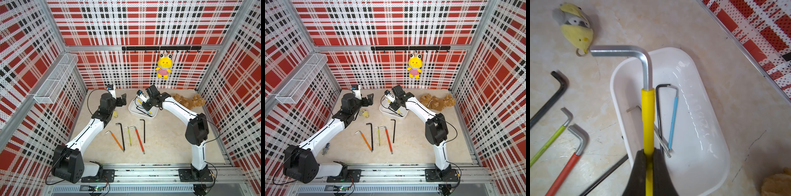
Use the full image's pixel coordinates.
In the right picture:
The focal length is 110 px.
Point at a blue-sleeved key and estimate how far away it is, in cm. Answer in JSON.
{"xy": [673, 119], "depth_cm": 25.6}
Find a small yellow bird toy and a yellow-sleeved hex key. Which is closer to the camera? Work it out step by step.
Small yellow bird toy: at (576, 32), depth ≈ 22.3 cm
Yellow-sleeved hex key: at (648, 110), depth ≈ 7.5 cm
Compare the depths: 7.5 < 22.3
Answer: yellow-sleeved hex key
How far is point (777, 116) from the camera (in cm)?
28.7
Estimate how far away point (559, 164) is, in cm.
22.4
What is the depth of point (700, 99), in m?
0.22
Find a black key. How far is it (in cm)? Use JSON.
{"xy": [658, 110], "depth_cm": 25.6}
